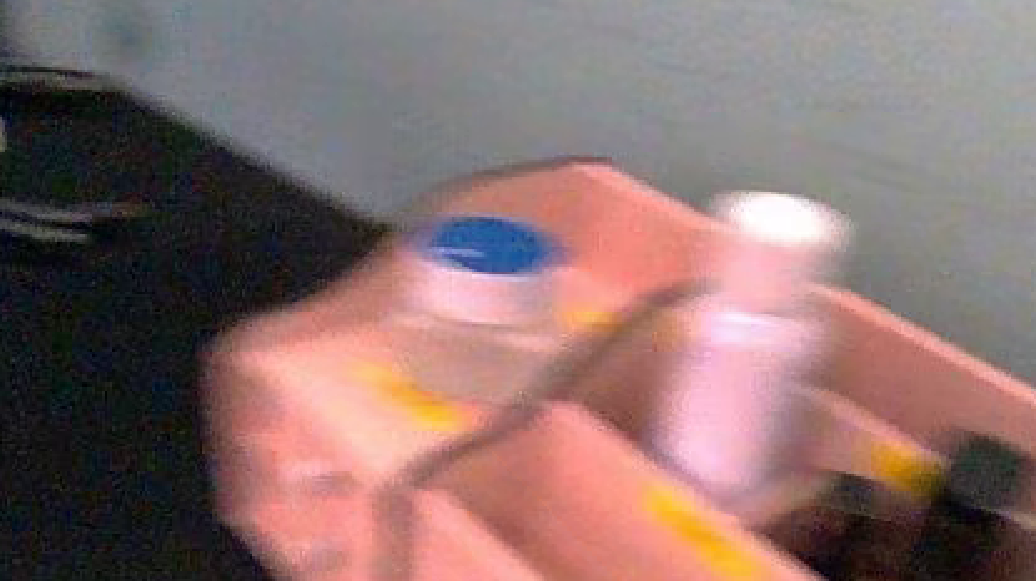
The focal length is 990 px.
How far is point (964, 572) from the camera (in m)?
0.274
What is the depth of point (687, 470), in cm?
33.0
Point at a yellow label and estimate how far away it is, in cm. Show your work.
Pixel: (672, 509)
Edge pixels: (649, 487), (752, 579)
Size in pixels = sqrt((752 - 649)^2 + (579 - 487)^2) = 138 px
Physical size ≈ 4.4 cm
Distance from the camera = focal length * physical size / size in pixels = 990 * 4.4 / 138 = 31.6 cm
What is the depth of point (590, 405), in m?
0.362
